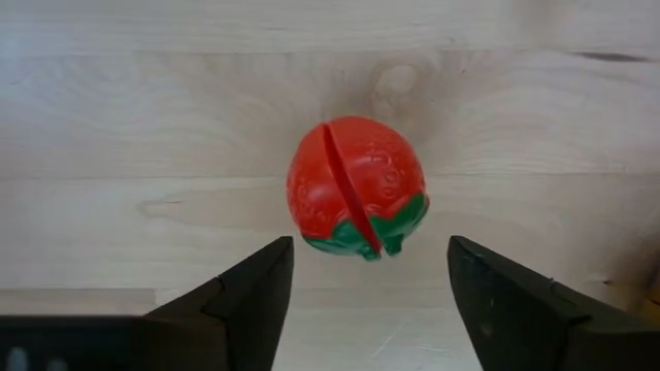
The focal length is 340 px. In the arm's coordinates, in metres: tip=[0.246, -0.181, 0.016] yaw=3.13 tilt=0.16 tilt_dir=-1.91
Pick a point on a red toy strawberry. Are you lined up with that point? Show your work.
Red toy strawberry: at (356, 194)
Where the gripper would land: (364, 246)
Offset right in the picture ≈ -0.004 m
Offset up in the picture ≈ 0.021 m
Picture right, in the arm's axes = (cos(yaw), sin(yaw)) = (cos(3.13), sin(3.13)) = (-1.000, 0.012)
Picture up, in the arm's axes = (-sin(yaw), cos(yaw)) = (-0.012, -1.000)
Move = offset right × picture right + offset up × picture up = -0.004 × (-1.000, 0.012) + 0.021 × (-0.012, -1.000) = (0.004, -0.021) m
Goal = tip + move = (0.246, -0.181) + (0.004, -0.021) = (0.250, -0.202) m
Length of the move = √(0.004² + (-0.021)²) = 0.021 m
Lined up (within 0.02 m)? 0.021 ≥ 0.02, so no
